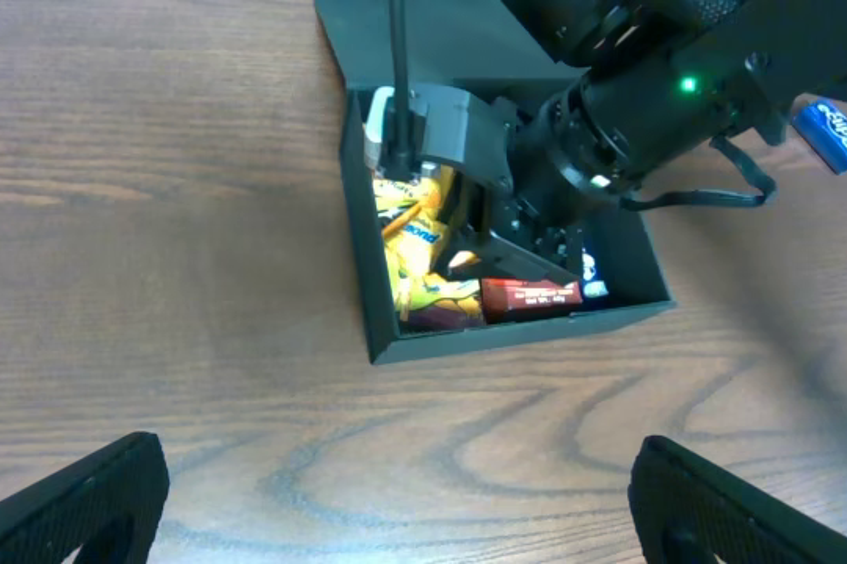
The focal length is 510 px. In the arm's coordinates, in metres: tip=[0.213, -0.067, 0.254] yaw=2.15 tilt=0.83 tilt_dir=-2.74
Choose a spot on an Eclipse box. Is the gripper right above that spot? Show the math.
Eclipse box: at (476, 54)
Spot straight below the gripper: (315, 469)
Error right in the image ≈ 0.105 m
Error up in the image ≈ 0.314 m
Image right, in the arm's axes = (cos(yaw), sin(yaw)) = (cos(2.15), sin(2.15)) = (-0.547, 0.837)
Image up, in the arm's axes = (-sin(yaw), cos(yaw)) = (-0.837, -0.547)
Move = error right × image right + error up × image up = 0.105 × (-0.547, 0.837) + 0.314 × (-0.837, -0.547) = (-0.320, -0.084) m
Goal = tip + move = (0.213, -0.067) + (-0.320, -0.084) = (-0.107, -0.151) m
Length of the move = √((-0.320)² + (-0.084)²) = 0.331 m
Lined up (within 0.02 m)? 0.331 ≥ 0.02, so no
